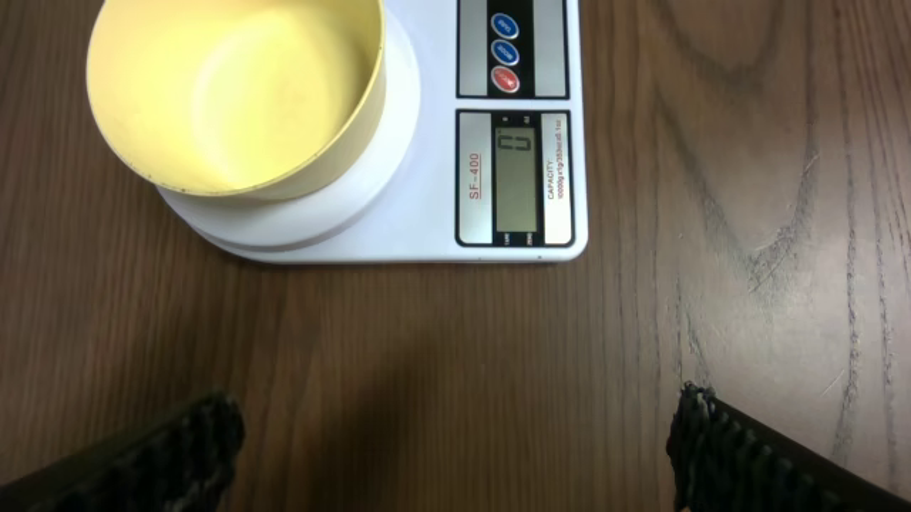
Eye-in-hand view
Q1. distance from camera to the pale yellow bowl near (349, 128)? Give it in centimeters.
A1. 16.5 cm.

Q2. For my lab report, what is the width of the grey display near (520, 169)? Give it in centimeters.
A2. 2.0 cm.

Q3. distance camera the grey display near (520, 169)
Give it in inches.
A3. 8.7 in.

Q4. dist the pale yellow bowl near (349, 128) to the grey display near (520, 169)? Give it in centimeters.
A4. 8.8 cm.

